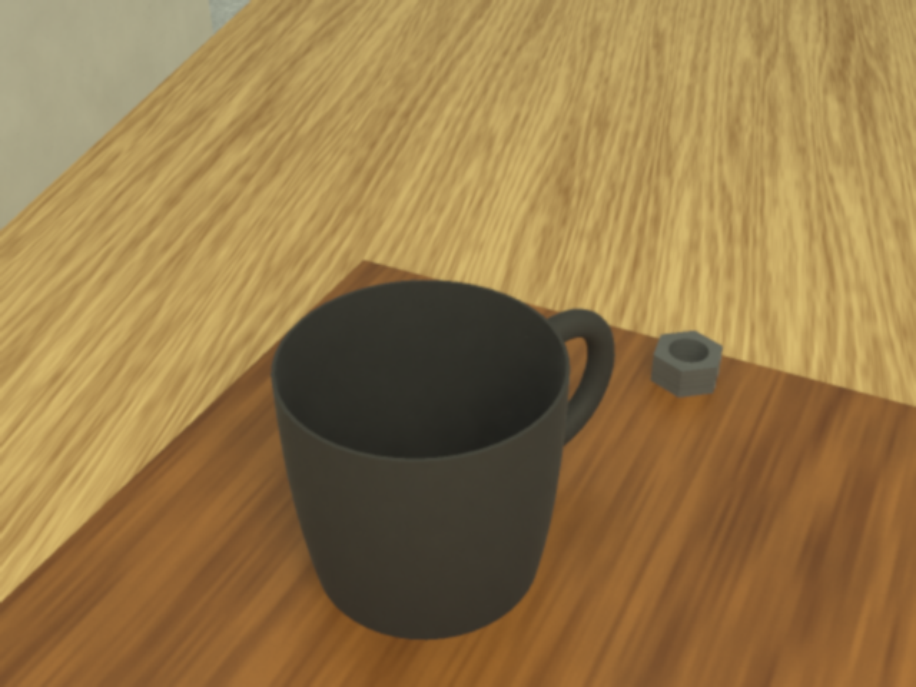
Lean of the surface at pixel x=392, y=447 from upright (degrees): 8°
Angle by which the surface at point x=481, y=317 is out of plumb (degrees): 1°
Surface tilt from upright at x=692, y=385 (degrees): 0°
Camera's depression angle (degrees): 36°
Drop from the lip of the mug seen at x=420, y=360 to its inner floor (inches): 3.0 in
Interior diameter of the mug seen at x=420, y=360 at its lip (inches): 3.4 in
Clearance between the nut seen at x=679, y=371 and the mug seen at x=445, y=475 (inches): 2.0 in
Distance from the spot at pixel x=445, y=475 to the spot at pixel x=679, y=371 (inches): 6.6 in
